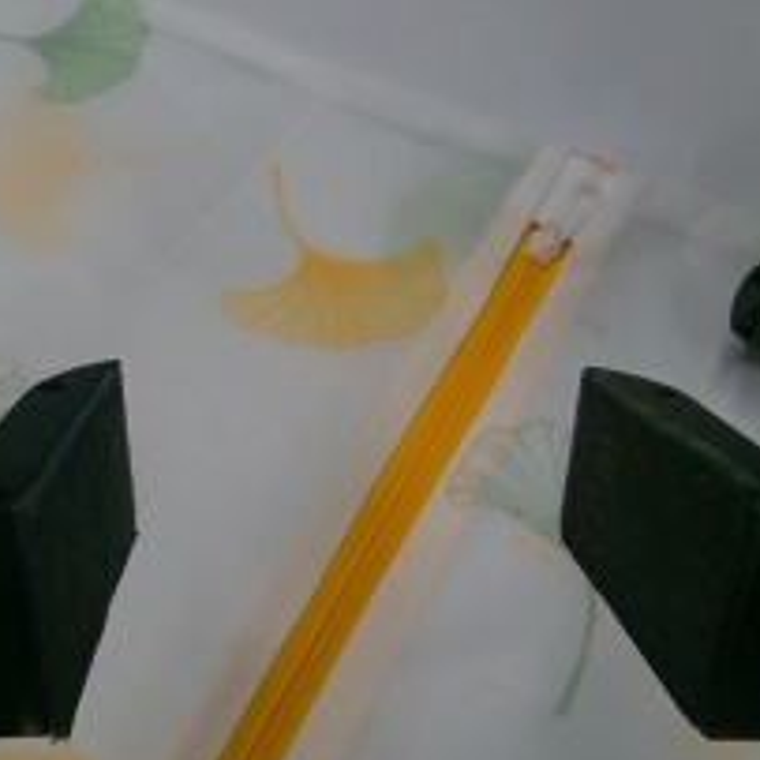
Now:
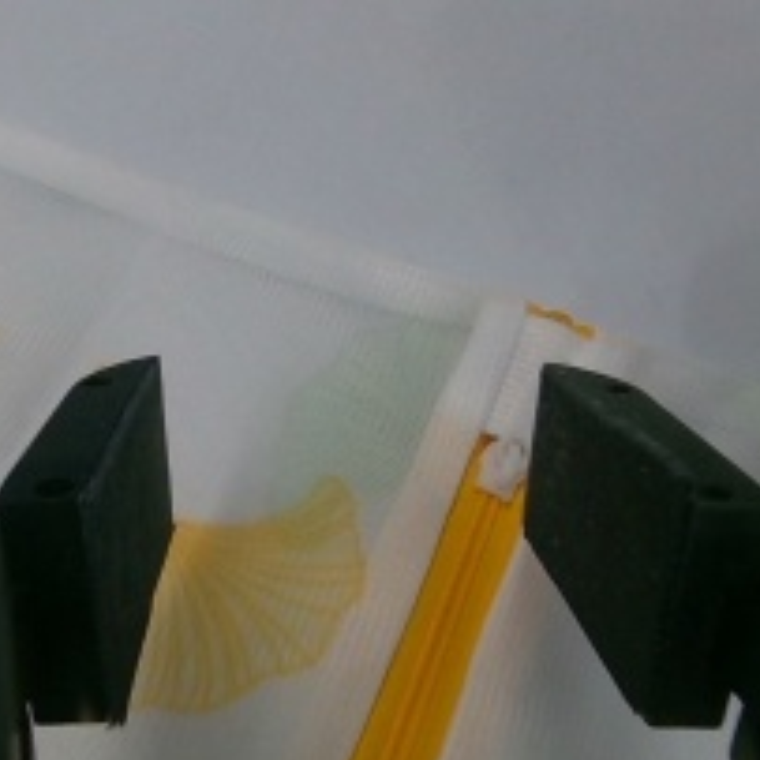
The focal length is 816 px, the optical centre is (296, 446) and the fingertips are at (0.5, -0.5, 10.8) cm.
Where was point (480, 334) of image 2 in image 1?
[533, 168]
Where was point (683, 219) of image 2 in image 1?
[695, 108]
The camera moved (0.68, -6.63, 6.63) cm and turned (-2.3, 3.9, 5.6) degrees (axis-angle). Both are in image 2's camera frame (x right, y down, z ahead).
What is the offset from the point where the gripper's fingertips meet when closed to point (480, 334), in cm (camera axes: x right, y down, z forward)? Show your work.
Same point in image 1: (533, 168)
Lens distortion: small
Corrected for the turn = (533, 168) rotated by (2.3, -3.9, -5.6) degrees = (447, 117)
Disparity in y = 117 − 334 = -217 px
Pixels from centre = 117 − 446 = -329 px
Depth = (focal length × move down − pixels from centre × move ahead) / disparity = (816 × (-6.63) − (-329) × 6.63) / (-217) = (-5410.08 − (-2181.27)) / (-217) = -3228.81 / (-217) = 14.9 cm
Right of the camera = (x − centre x) × depth / focal length = (480 − 296) × 14.9 / 816 = 3.4 cm
Down from the camera = (y − centre y) × depth / focal length = (334 − 446) × 14.9 / 816 = -2.0 cm
Offset = (right, down, depth) − fingertips = (3.4, -2.0, 14.9) − (0.5, -0.5, 10.8) = (2.9, -1.5, 4.1) cm
Would the fingertips close on that exact spot? no
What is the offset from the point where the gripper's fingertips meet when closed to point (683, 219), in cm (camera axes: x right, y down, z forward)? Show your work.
Same point in image 1: (695, 108)
Lens distortion: small
Corrected for the turn = (695, 108) rotated by (2.3, -3.9, -5.6) degrees = (599, 45)
Disparity in y = 45 − 219 = -174 px
Pixels from centre = 45 − 446 = -401 px
Depth = (focal length × move down − pixels from centre × move ahead) / disparity = (816 × (-6.63) − (-401) × 6.63) / (-174) = (-5410.08 − (-2658.63)) / (-174) = -2751.45 / (-174) = 15.8 cm
Right of the camera = (x − centre x) × depth / focal length = (683 − 296) × 15.8 / 816 = 7.5 cm
Down from the camera = (y − centre y) × depth / focal length = (219 − 446) × 15.8 / 816 = -4.4 cm
Offset = (right, down, depth) − fingertips = (7.5, -4.4, 15.8) − (0.5, -0.5, 10.8) = (7.0, -3.9, 5.0) cm
Would the fingertips close on that exact spot? no
